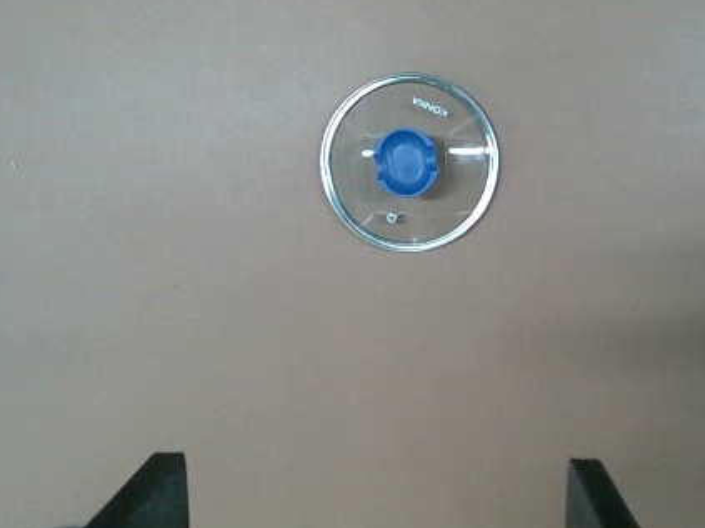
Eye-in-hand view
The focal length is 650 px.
The camera sees point column 70, row 249 at a depth of 70.4 centimeters.
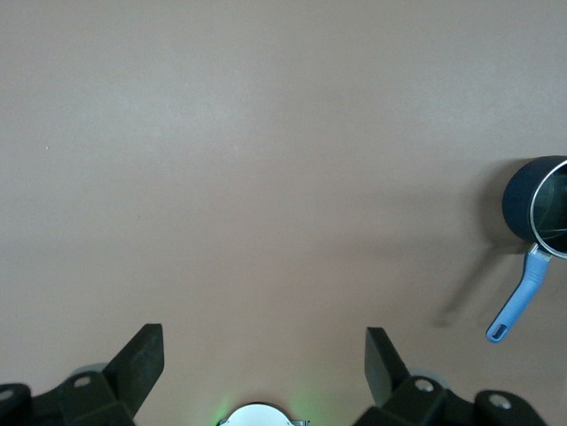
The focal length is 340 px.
The camera sees point column 152, row 176 at a depth of 63.5 centimeters.
